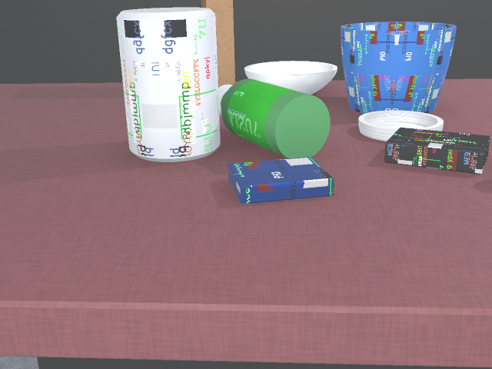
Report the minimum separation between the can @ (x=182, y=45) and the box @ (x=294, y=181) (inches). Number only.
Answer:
2.0
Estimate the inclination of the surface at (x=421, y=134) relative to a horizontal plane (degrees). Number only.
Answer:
0
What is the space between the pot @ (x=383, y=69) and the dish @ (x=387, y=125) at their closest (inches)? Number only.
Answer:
0.7
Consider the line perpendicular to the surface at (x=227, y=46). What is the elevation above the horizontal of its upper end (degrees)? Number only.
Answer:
0
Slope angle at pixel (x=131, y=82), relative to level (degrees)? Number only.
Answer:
90
